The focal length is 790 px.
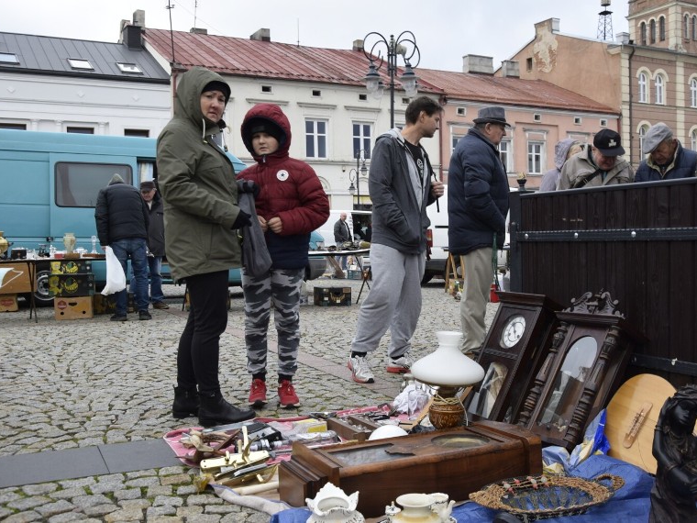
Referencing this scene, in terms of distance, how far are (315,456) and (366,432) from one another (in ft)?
2.62

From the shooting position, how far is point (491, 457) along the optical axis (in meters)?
3.17

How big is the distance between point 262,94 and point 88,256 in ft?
70.9

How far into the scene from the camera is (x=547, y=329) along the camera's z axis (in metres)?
4.20

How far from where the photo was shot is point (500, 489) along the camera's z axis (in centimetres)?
294

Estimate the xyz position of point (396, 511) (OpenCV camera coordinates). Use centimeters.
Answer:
(16, 85, 268)

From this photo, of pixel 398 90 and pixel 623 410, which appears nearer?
pixel 623 410

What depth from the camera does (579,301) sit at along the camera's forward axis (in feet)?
13.1

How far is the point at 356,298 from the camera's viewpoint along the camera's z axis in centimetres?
1475

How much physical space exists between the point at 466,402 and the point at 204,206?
5.97 ft

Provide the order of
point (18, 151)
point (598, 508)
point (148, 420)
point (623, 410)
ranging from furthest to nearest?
point (18, 151) > point (148, 420) > point (623, 410) > point (598, 508)

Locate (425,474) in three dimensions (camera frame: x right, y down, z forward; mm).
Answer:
(295, 822, 3046)

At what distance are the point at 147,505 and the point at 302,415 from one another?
5.26 feet

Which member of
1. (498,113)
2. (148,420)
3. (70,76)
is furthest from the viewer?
(70,76)

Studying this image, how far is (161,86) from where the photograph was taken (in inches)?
1140

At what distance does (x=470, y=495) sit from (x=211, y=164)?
2.47 meters

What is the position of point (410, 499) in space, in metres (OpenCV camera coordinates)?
(0.21, 0.80, 2.65)

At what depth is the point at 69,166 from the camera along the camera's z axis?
12.9 m

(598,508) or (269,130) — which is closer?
(598,508)

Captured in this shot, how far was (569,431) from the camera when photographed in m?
3.60

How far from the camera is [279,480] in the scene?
10.9 ft

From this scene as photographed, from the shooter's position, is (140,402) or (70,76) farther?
(70,76)

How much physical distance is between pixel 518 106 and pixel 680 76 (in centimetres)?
1058
